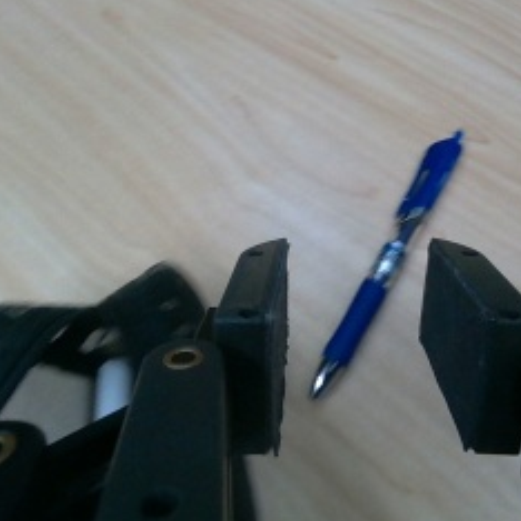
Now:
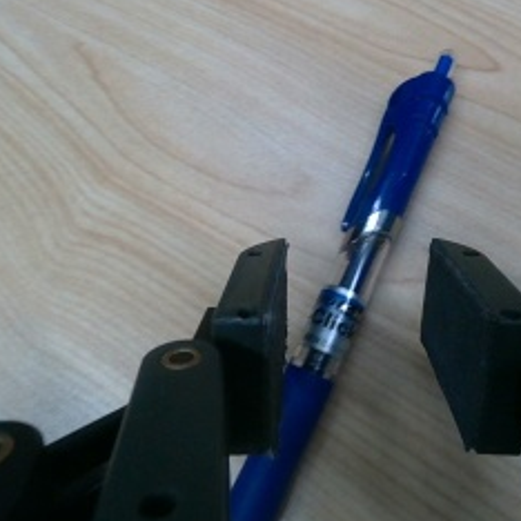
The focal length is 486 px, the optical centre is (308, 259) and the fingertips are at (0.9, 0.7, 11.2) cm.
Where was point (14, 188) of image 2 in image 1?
[196, 175]
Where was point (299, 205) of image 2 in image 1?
[371, 203]
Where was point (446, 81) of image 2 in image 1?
[458, 145]
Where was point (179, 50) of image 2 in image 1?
[299, 108]
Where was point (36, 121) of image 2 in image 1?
[209, 138]
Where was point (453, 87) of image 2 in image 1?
[462, 149]
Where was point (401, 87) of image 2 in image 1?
[433, 145]
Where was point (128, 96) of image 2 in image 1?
[267, 131]
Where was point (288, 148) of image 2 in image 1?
[365, 171]
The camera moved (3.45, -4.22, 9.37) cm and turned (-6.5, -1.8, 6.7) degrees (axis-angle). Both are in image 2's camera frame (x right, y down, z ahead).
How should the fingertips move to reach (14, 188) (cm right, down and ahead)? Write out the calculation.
Match in image 1: (196, 175)
Lens distortion: small
Without the rotation = (196, 175) rotated by (6.5, 1.8, -6.7) degrees = (197, 131)
Shift in x = 197 − 14 = 183 px
Pixels from centre = 197 − 308 = -111 px
Depth = (focal length × move right − pixels from centre × move ahead) / shift = (486 × 3.45 − (-111) × 9.37) / 183 = (1676.7 − (-1040.07)) / 183 = 2716.77 / 183 = 14.8 cm
Right of the camera = (x − centre x) × depth / focal length = (14 − 308) × 14.8 / 486 = -9.0 cm
Down from the camera = (y − centre y) × depth / focal length = (188 − 259) × 14.8 / 486 = -2.2 cm
From the fingertips = (right, down, depth) − fingertips = (-9.0, -2.2, 14.8) − (0.9, 0.7, 11.2) = (-9.9, -2.9, 3.6) cm
If I closed now, would that point be between the fingertips? no
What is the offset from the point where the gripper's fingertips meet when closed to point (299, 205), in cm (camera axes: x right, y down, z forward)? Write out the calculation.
Match in image 1: (371, 203)
Lens distortion: small
Without the rotation = (371, 203) rotated by (6.5, 1.8, -6.7) degrees = (378, 138)
Shift in x = 378 − 299 = 79 px
Pixels from centre = 378 − 308 = 70 px
Depth = (focal length × move right − pixels from centre × move ahead) / shift = (486 × 3.45 − 70 × 9.37) / 79 = (1676.7 − 655.9) / 79 = 1020.8 / 79 = 12.9 cm
Right of the camera = (x − centre x) × depth / focal length = (299 − 308) × 12.9 / 486 = -0.2 cm
Down from the camera = (y − centre y) × depth / focal length = (205 − 259) × 12.9 / 486 = -1.4 cm
From the fingertips = (right, down, depth) − fingertips = (-0.2, -1.4, 12.9) − (0.9, 0.7, 11.2) = (-1.1, -2.1, 1.7) cm
If I closed now, would that point be between the fingertips? no
